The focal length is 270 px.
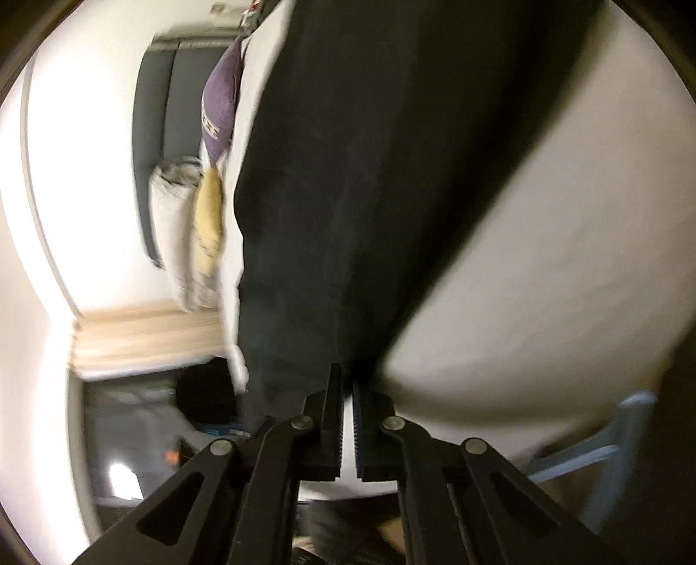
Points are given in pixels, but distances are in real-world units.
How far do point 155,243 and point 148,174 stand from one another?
731 mm

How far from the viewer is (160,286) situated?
2481 mm

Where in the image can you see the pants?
(370,173)

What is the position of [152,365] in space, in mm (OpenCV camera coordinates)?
(-1827, 666, 2006)

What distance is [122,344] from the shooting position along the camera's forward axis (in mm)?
1954

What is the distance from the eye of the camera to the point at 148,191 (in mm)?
1837

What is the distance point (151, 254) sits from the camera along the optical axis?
221.3cm

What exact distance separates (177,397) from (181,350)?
572 millimetres

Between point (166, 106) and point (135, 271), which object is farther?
point (135, 271)

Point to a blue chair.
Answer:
[609, 447]

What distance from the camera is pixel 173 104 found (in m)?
1.436

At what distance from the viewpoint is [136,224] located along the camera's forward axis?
1.987m

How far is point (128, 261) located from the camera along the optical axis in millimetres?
2142

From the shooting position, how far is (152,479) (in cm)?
161.0

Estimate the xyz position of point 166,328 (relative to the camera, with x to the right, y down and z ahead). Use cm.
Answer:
(-182.4, 34.1, 230.3)

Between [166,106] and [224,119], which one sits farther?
[166,106]

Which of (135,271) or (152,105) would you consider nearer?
(152,105)

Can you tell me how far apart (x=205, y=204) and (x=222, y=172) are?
0.729ft

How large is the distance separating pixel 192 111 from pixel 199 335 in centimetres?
211.7
